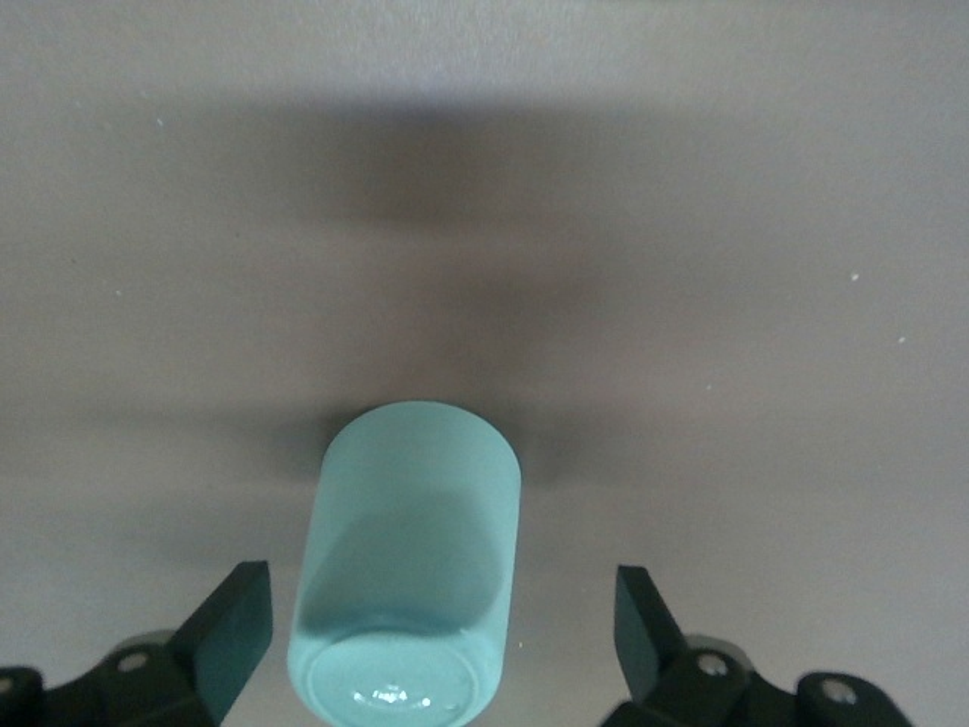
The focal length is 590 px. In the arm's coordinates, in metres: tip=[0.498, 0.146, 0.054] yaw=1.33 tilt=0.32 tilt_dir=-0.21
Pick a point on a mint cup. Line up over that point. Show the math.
Mint cup: pixel (398, 635)
Where the gripper would land: (449, 579)
Error right in the image ~ -0.011 m
Error up in the image ~ 0.010 m (measured parallel to the ground, though from here the point appears below the landing spot)
Image right, in the arm's axes = (cos(yaw), sin(yaw)) = (cos(1.33), sin(1.33)) = (0.238, 0.971)
Image up, in the arm's axes = (-sin(yaw), cos(yaw)) = (-0.971, 0.238)
Move = error right * image right + error up * image up = -0.011 * (0.238, 0.971) + 0.010 * (-0.971, 0.238) = (-0.012, -0.008) m
Target = tip + move = (0.498, 0.146) + (-0.012, -0.008) = (0.486, 0.138) m
Length of the move = sqrt((-0.012)**2 + (-0.008)**2) = 0.014 m
Lined up already (within 0.02 m)? 0.014 < 0.02, so yes
